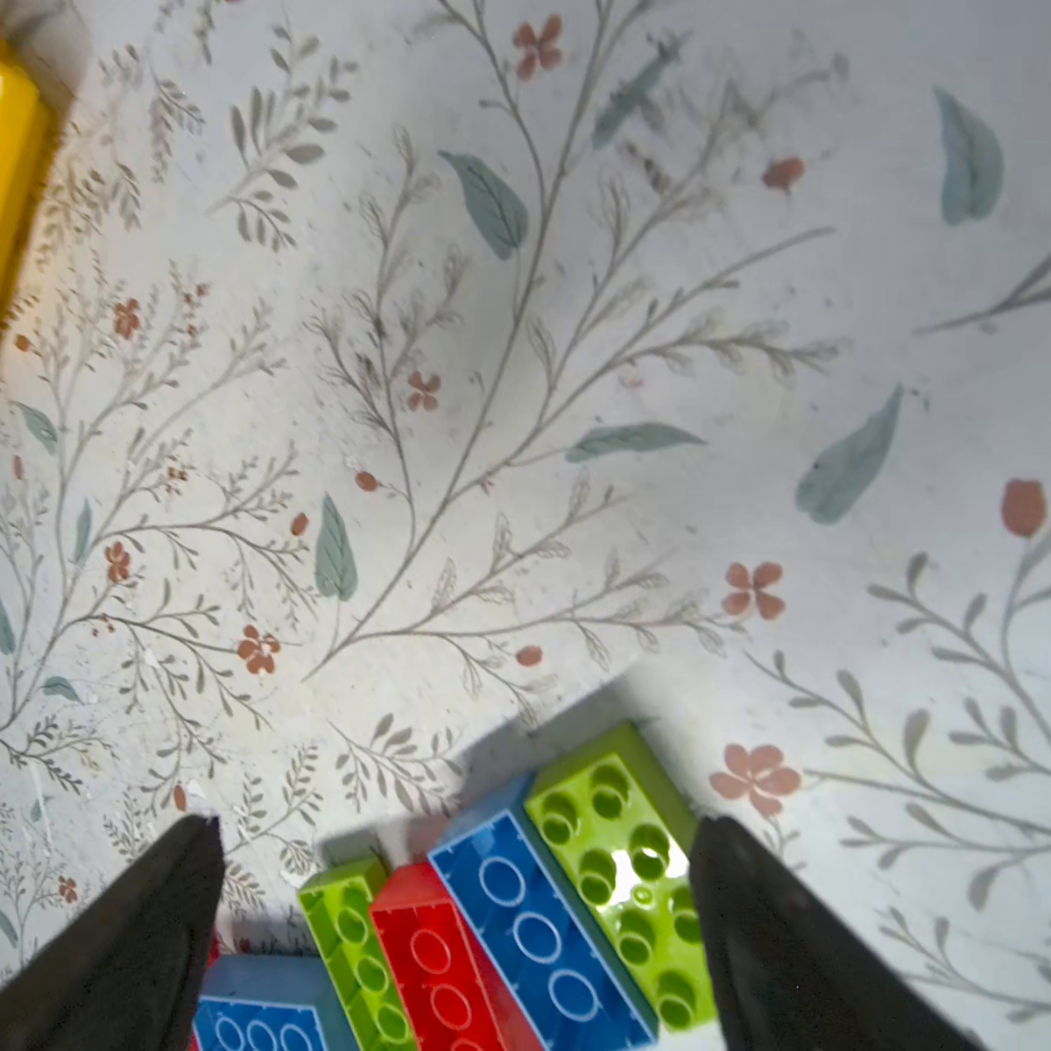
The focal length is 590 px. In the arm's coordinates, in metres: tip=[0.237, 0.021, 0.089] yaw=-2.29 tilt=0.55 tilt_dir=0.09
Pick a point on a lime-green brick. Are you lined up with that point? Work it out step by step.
Lime-green brick: pixel (614, 819)
Where the gripper would land: (582, 680)
Offset right in the image ≈ 0.013 m
Offset up in the image ≈ -0.024 m
Image right, in the arm's axes = (cos(yaw), sin(yaw)) = (cos(-2.29), sin(-2.29)) = (-0.659, -0.752)
Image up, in the arm's axes = (-sin(yaw), cos(yaw)) = (0.752, -0.659)
Move = offset right × image right + offset up × image up = 0.013 × (-0.659, -0.752) + (-0.024) × (0.752, -0.659) = (-0.027, 0.006) m
New position = tip + move = (0.237, 0.021) + (-0.027, 0.006) = (0.210, 0.027) m
Length of the move = √((-0.027)² + 0.006²) = 0.028 m
Lined up (within 0.02 m)? 0.028 ≥ 0.02, so no
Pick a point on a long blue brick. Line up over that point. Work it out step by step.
Long blue brick: pixel (515, 895)
Where the gripper would land: (582, 680)
Offset right in the image ≈ -0.013 m
Offset up in the image ≈ -0.052 m
Image right, in the arm's axes = (cos(yaw), sin(yaw)) = (cos(-2.29), sin(-2.29)) = (-0.659, -0.752)
Image up, in the arm's axes = (-sin(yaw), cos(yaw)) = (0.752, -0.659)
Move = offset right × image right + offset up × image up = -0.013 × (-0.659, -0.752) + (-0.052) × (0.752, -0.659) = (-0.031, 0.044) m
New position = tip + move = (0.237, 0.021) + (-0.031, 0.044) = (0.206, 0.065) m
Length of the move = √((-0.031)² + 0.044²) = 0.054 m
Lined up already (within 0.02 m)? 0.054 ≥ 0.02, so no
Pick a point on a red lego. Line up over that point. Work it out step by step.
Red lego: pixel (456, 998)
Where the gripper would land: (582, 680)
Offset right in the image ≈ -0.031 m
Offset up in the image ≈ -0.090 m
Image right, in the arm's axes = (cos(yaw), sin(yaw)) = (cos(-2.29), sin(-2.29)) = (-0.659, -0.752)
Image up, in the arm's axes = (-sin(yaw), cos(yaw)) = (0.752, -0.659)
Move = offset right × image right + offset up × image up = -0.031 × (-0.659, -0.752) + (-0.090) × (0.752, -0.659) = (-0.047, 0.083) m
New position = tip + move = (0.237, 0.021) + (-0.047, 0.083) = (0.190, 0.104) m
Length of the move = √((-0.047)² + 0.083²) = 0.095 m
Lined up already (within 0.02 m)? 0.095 ≥ 0.02, so no
